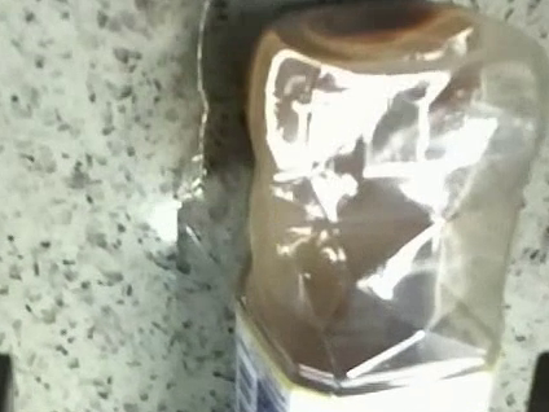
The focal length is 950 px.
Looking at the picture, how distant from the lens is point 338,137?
0.22 meters

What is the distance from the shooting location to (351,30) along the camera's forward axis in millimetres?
233

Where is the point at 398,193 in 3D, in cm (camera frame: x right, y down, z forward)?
(2.7, -0.2, 22.6)

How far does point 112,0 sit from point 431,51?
0.07 metres

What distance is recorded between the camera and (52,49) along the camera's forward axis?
0.23 metres

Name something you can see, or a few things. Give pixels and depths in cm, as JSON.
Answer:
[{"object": "bottle", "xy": [378, 219], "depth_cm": 22.9}]

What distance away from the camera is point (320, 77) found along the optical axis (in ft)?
0.72

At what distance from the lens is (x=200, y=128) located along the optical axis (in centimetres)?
25.5

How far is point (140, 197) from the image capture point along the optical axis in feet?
0.84

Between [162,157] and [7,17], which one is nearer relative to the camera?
[7,17]

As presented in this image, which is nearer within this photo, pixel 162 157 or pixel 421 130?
pixel 421 130

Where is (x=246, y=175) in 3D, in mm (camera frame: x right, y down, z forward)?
(-8, -8, 266)

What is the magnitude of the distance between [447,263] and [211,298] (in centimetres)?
7.5

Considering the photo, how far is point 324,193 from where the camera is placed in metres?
0.23

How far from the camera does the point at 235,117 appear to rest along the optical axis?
0.26 m

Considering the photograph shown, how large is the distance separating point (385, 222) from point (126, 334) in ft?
0.29

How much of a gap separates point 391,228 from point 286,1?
6.5 cm
